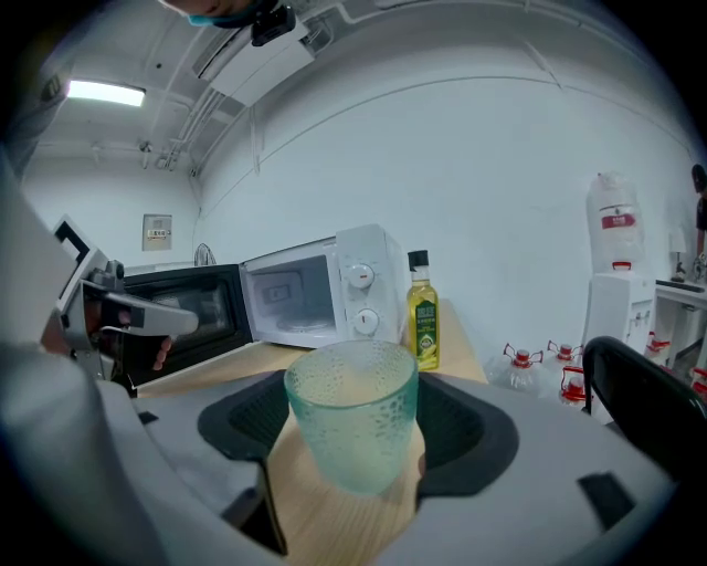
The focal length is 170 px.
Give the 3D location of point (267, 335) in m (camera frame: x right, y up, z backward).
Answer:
(-0.238, -0.137, -0.425)

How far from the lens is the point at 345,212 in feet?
3.19

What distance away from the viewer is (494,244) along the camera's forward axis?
65.9 cm

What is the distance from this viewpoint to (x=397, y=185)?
821mm

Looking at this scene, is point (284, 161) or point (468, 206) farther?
point (284, 161)

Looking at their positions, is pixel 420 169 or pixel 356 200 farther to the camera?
pixel 356 200

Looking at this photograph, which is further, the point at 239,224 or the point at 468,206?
the point at 239,224

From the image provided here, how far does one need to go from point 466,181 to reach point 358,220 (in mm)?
625

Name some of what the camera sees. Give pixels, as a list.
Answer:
- cup (350, 413)

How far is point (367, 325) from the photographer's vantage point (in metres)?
0.27

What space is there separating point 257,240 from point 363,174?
3.447 ft

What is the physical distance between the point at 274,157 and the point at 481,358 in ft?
6.91

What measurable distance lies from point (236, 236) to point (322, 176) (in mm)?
1120

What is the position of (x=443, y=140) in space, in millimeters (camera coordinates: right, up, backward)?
(489, 791, -671)

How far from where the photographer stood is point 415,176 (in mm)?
773

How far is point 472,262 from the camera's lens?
0.72 meters

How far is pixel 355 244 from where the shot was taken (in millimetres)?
264

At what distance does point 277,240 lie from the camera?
123.1cm
